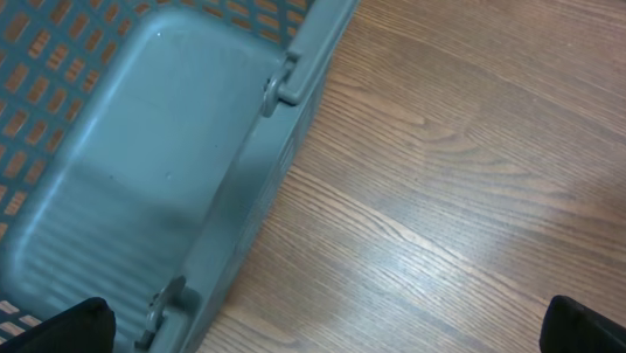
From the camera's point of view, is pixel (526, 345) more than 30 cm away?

yes

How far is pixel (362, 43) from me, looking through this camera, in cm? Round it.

46

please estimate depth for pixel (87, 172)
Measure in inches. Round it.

17

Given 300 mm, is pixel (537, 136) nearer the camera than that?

no

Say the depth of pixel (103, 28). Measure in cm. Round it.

41

